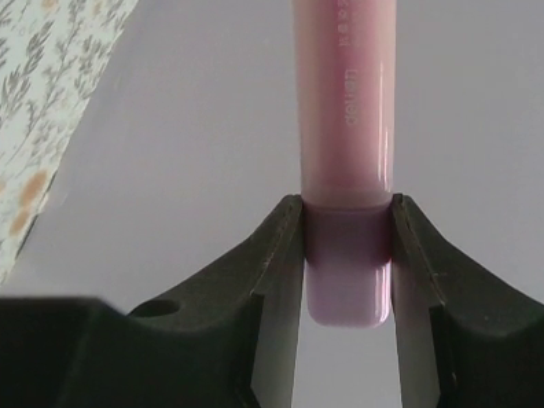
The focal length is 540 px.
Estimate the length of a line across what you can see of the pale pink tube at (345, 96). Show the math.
Real span ≈ 2.2 cm
Opposite edges: (298, 96), (393, 96)
Apparent span = 393 - 298 = 95 px
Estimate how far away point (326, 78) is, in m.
0.120
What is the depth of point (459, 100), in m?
0.599
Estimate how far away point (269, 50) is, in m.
0.588
